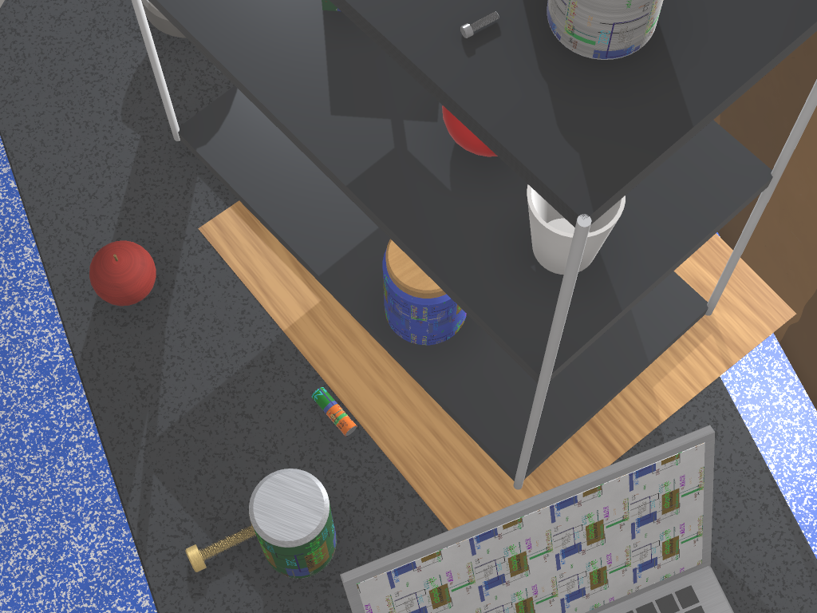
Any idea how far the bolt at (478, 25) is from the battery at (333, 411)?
20.9 inches
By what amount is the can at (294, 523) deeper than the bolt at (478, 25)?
11.7 inches
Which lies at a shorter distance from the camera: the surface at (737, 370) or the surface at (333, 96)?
the surface at (333, 96)
